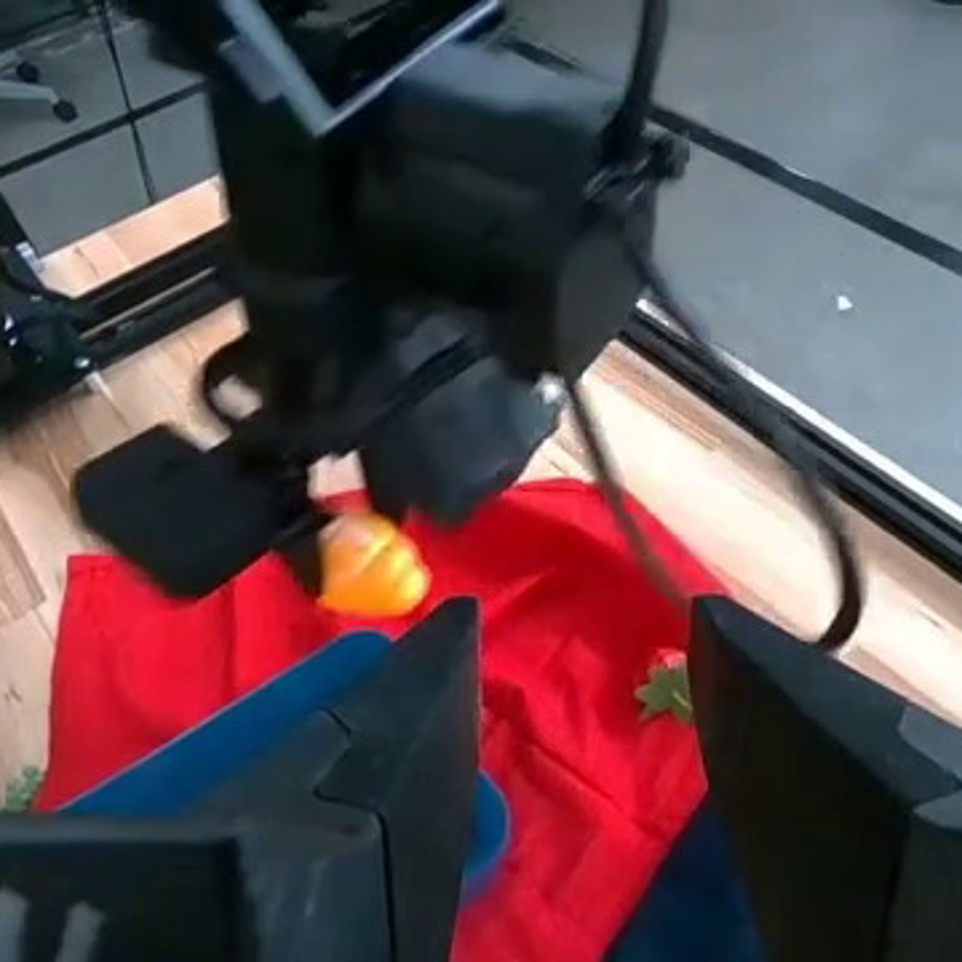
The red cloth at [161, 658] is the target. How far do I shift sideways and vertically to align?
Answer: left: 212 millimetres, down: 210 millimetres
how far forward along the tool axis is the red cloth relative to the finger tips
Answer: around 328 millimetres
